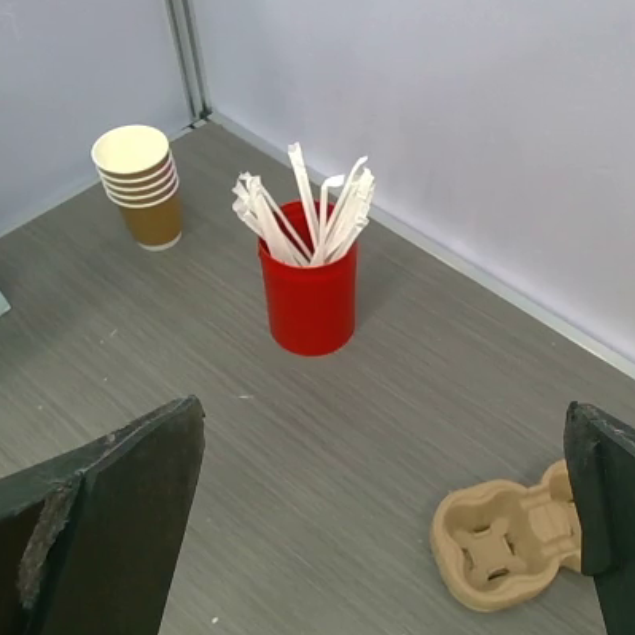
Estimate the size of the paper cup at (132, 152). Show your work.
Actual span ≈ 9.4 cm
Endpoints: (91, 152), (169, 152)
Span in the image = 169 - 91 = 78 px
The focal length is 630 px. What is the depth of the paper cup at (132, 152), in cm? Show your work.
Depth = focal length × actual span / span in the image = 630 × 9.4 / 78 = 75.9 cm
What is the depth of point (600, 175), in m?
0.67
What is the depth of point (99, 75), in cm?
89.3
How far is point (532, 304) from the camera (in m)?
0.83
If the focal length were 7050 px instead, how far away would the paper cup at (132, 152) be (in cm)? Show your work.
Depth = focal length × actual span / span in the image = 7050 × 9.4 / 78 = 849.6 cm
